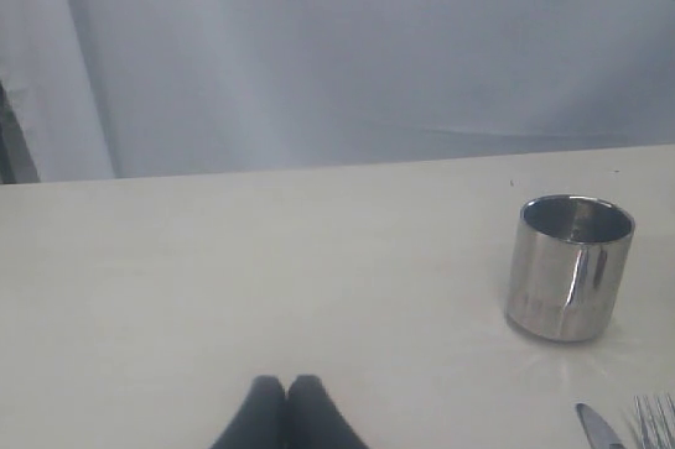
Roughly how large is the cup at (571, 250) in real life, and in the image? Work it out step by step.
Real size ≈ 10.1 cm
Opposite edges: (556, 340), (581, 197)
Size in pixels = sqrt((581 - 556)^2 + (340 - 197)^2) = 145 px
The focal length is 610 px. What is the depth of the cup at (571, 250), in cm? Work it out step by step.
Distance = focal length * real size / size in pixels = 610 * 10.1 / 145 = 42.5 cm
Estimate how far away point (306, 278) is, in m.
0.50
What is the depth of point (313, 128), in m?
0.89
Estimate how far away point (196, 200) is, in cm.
63.8
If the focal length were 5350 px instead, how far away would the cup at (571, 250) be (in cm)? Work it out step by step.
Distance = focal length * real size / size in pixels = 5350 * 10.1 / 145 = 372.7 cm
